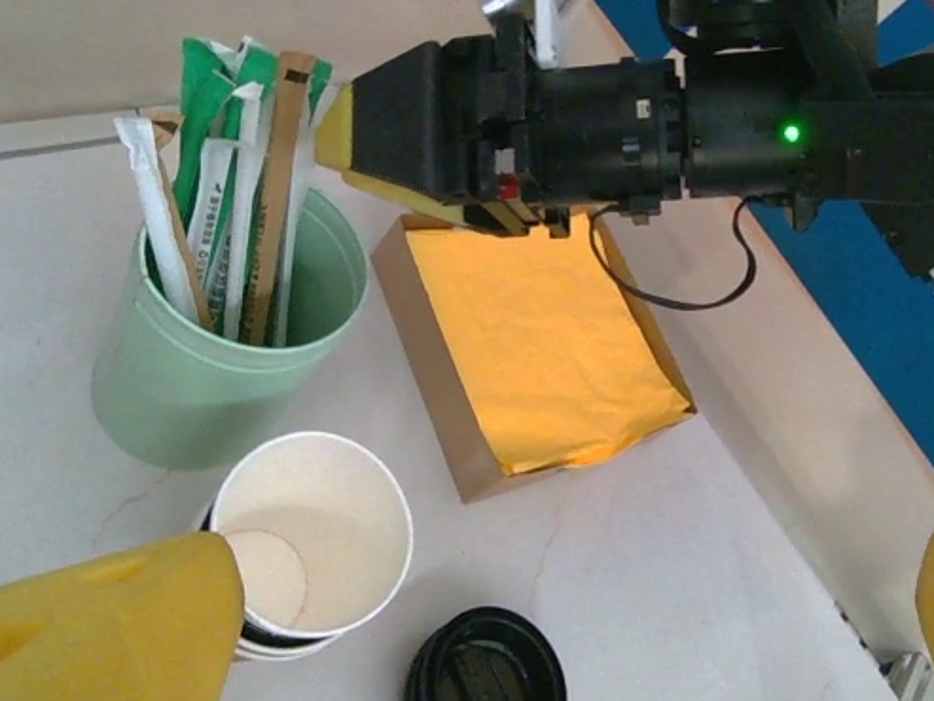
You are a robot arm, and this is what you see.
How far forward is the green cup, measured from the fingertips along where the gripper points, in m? 0.229
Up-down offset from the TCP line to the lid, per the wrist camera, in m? 0.319 down
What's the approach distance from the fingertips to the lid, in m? 0.222
